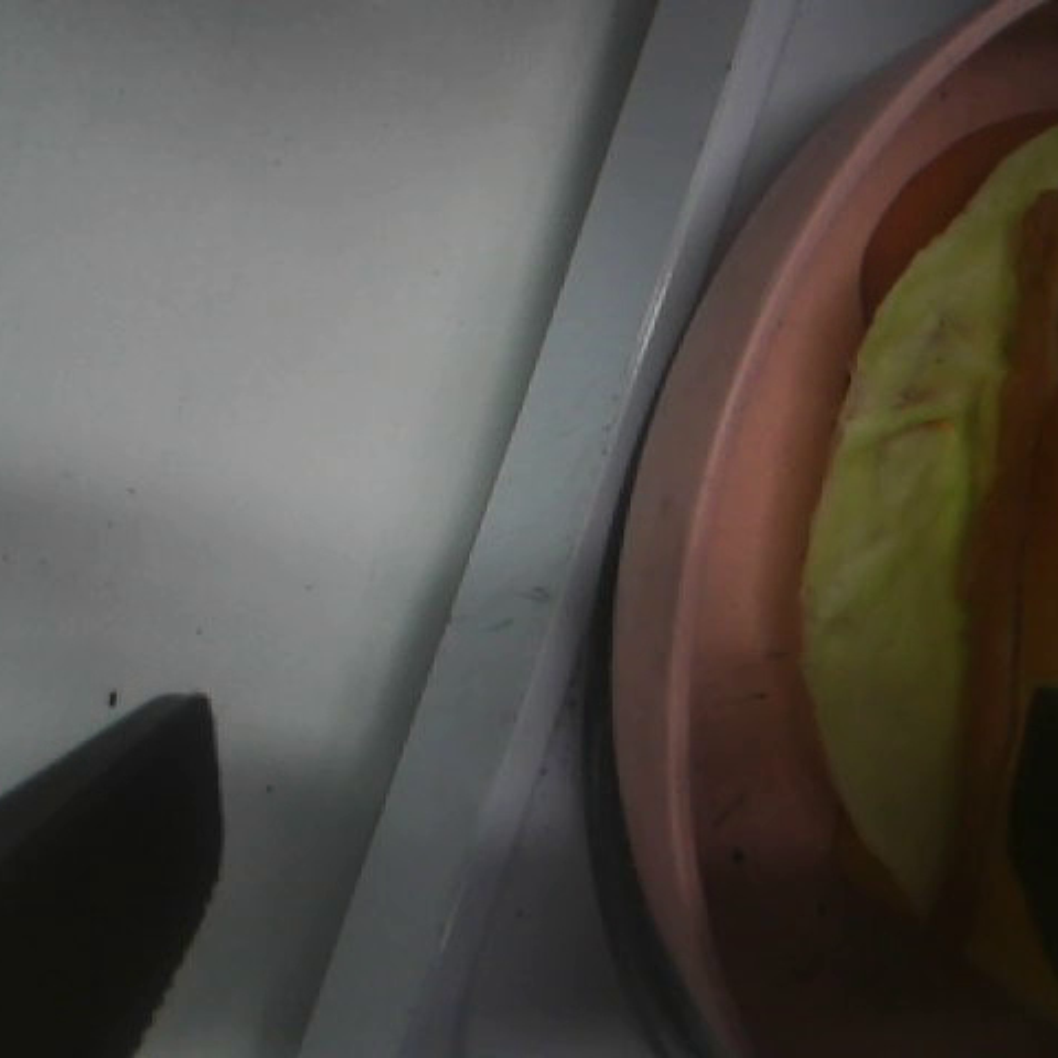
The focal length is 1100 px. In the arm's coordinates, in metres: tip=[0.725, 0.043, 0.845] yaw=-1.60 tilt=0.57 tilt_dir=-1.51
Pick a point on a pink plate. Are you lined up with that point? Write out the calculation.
Pink plate: pixel (792, 964)
Where the gripper would land: (323, 522)
Error right in the picture ≈ 0.056 m
Error up in the picture ≈ -0.073 m
Picture right, in the arm's axes = (cos(yaw), sin(yaw)) = (cos(-1.60), sin(-1.60)) = (-0.029, -1.000)
Picture up, in the arm's axes = (-sin(yaw), cos(yaw)) = (1.000, -0.029)
Move = error right × picture right + error up × picture up = 0.056 × (-0.029, -1.000) + (-0.073) × (1.000, -0.029) = (-0.075, -0.054) m
Goal = tip + move = (0.725, 0.043) + (-0.075, -0.054) = (0.650, -0.011) m
Length of the move = √((-0.075)² + (-0.054)²) = 0.092 m
Lined up (within 0.02 m)? 0.092 ≥ 0.02, so no
